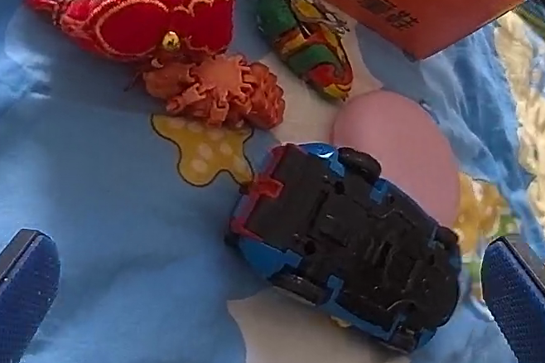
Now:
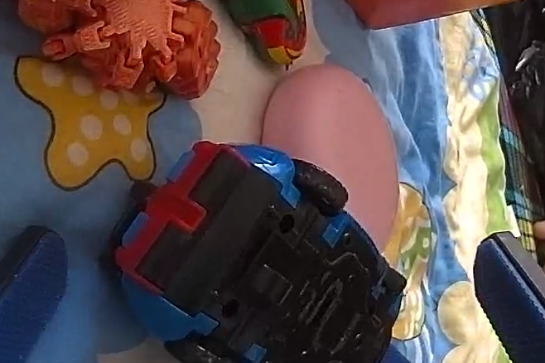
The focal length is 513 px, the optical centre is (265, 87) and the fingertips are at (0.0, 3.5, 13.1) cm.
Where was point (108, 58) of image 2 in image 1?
[207, 106]
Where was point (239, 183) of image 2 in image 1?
[302, 165]
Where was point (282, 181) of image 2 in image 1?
[331, 160]
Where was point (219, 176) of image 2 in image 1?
[288, 162]
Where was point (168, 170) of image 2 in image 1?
[258, 169]
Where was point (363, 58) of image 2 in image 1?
[416, 84]
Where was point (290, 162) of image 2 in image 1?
[336, 149]
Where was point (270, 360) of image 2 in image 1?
[348, 290]
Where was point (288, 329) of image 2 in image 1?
[357, 264]
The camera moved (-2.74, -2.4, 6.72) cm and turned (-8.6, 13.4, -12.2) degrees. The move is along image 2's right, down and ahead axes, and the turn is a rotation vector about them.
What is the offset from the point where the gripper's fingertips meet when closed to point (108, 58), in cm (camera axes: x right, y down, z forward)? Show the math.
Match in image 1: (207, 106)
Lens distortion: small
With the camera's turn undone = (207, 106) rotated by (8.6, -13.4, 12.2) degrees = (85, 1)
Shift in y = 1 - 58 = -57 px
Pixels from centre = 1 - 87 = -86 px
Depth = (focal length · move down - pixels from centre · move ahead) / shift = (513 · (-2.4) - (-86) · 6.72) / (-57) = (-1231.2 - (-577.92)) / (-57) = -653.28 / (-57) = 11.5 cm
Right of the camera = (x - centre x) · depth / focal length = (108 - 265) · 11.5 / 513 = -3.5 cm
Down from the camera = (y - centre y) · depth / focal length = (58 - 87) · 11.5 / 513 = -0.7 cm
From the fingertips = (right, down, depth) - fingertips = (-3.5, -0.7, 11.5) - (0.0, 3.5, 13.1) = (-3.5, -4.2, -1.6) cm
Is that point where the fingertips would close? no
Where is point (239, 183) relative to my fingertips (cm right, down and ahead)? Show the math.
Match in image 1: (302, 165)
Lens distortion: small
With the camera's turn undone = (302, 165) rotated by (8.6, -13.4, 12.2) degrees = (173, 81)
Shift in y = 81 - 183 = -102 px
Pixels from centre = 81 - 87 = -6 px
Depth = (focal length · move down - pixels from centre · move ahead) / shift = (513 · (-2.4) - (-6) · 6.72) / (-102) = (-1231.2 - (-40.32)) / (-102) = -1190.88 / (-102) = 11.7 cm
Right of the camera = (x - centre x) · depth / focal length = (239 - 265) · 11.7 / 513 = -0.6 cm
Down from the camera = (y - centre y) · depth / focal length = (183 - 87) · 11.7 / 513 = 2.2 cm
From the fingertips = (right, down, depth) - fingertips = (-0.6, 2.2, 11.7) - (0.0, 3.5, 13.1) = (-0.6, -1.3, -1.4) cm
Is that point where the fingertips would close? maybe
